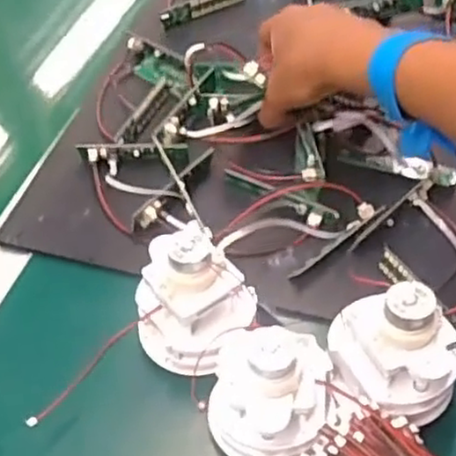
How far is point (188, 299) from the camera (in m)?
0.38
